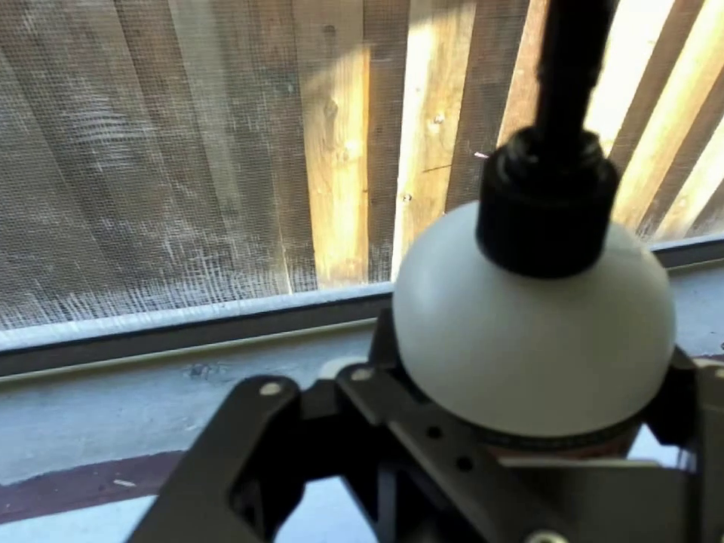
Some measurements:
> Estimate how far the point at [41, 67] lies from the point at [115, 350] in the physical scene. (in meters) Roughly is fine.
roughly 0.15 meters
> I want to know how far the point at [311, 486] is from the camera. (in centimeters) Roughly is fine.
roughly 21 centimeters
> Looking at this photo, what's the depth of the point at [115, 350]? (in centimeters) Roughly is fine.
roughly 31 centimeters
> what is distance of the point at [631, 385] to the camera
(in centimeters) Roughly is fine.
roughly 11 centimeters
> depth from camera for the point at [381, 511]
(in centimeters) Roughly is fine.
roughly 10 centimeters
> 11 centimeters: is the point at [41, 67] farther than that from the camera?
yes
